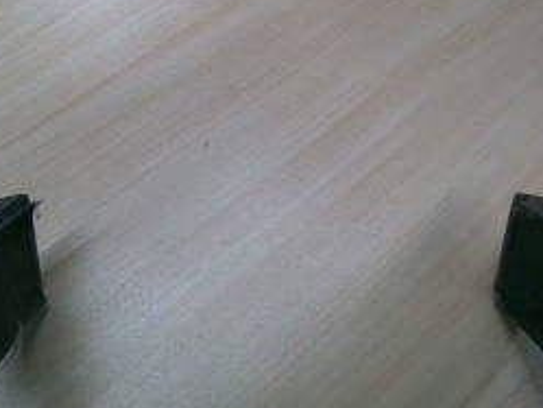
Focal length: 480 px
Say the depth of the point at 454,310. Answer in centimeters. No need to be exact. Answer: 11 centimeters
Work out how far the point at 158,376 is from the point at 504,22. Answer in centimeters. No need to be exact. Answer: 13 centimeters
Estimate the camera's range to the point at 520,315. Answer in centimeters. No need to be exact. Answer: 10 centimeters
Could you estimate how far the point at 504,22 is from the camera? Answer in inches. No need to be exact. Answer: 6 inches
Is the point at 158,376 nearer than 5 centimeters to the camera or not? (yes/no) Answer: no
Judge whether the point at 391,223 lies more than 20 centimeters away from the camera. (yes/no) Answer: no
